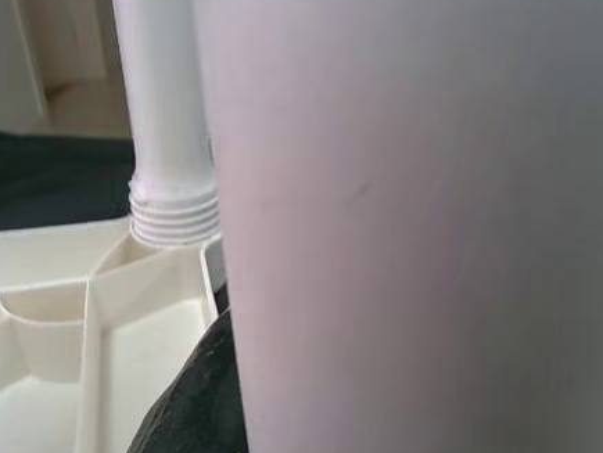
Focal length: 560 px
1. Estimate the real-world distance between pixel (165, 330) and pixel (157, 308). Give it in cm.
Straight line: 1.4cm.
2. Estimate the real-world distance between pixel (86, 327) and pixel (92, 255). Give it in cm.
Straight line: 5.5cm.
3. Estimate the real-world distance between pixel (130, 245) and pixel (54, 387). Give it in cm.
Straight line: 7.0cm.
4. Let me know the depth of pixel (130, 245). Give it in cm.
It's roughly 27.6cm from the lens.
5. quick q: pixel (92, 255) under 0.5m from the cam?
Yes.
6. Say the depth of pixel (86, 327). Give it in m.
Close to 0.236m.
